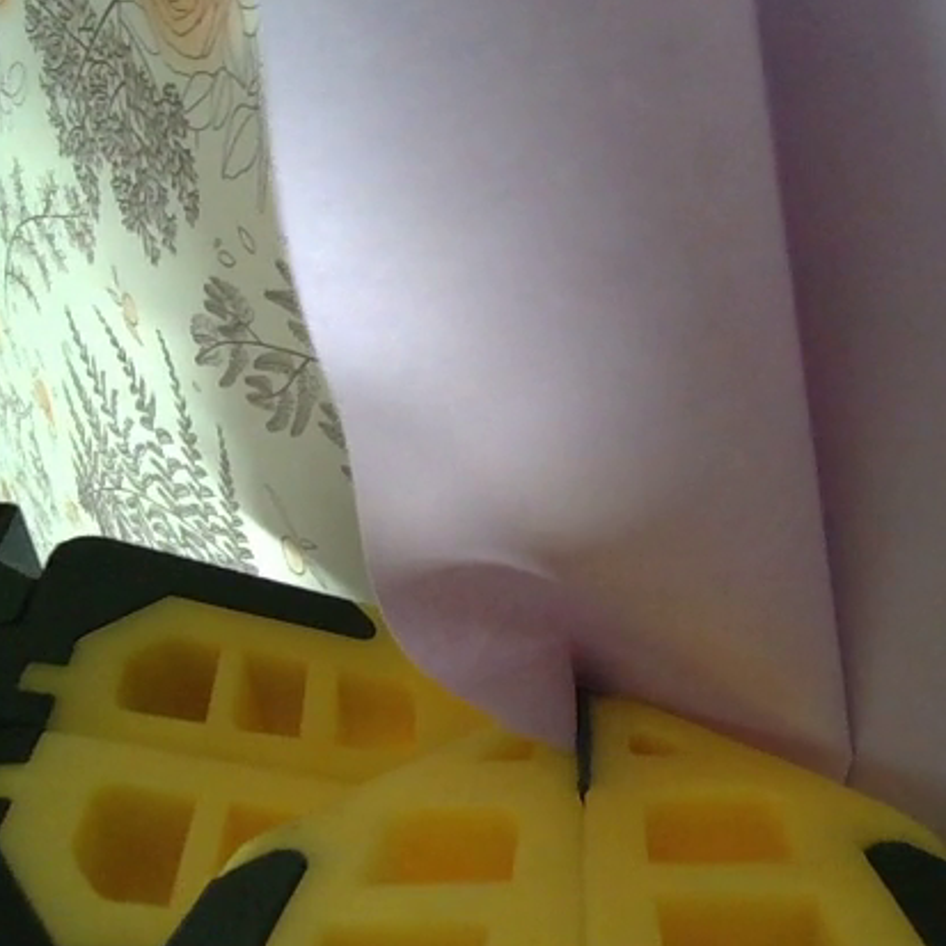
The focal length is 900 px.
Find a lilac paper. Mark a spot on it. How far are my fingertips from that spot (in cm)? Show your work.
Where the fingertips would meet: pixel (584, 743), depth: about 9.3 cm
Lilac paper: pixel (516, 92), depth: about 6.2 cm
Forward = object depth - fingertip depth = 6.2 - 9.3 = -3.1 cm
Right of the fingertips: about -0.5 cm
Down from the fingertips: about -5.7 cm
Distance = sqrt(forward^2 + right^2 + down^2) = sqrt((-3.1)^2 + (-0.5)^2 + (-5.7)^2) = 6.5 cm
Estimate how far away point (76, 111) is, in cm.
18.4
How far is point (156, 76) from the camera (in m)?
0.15
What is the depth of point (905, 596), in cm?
6.9
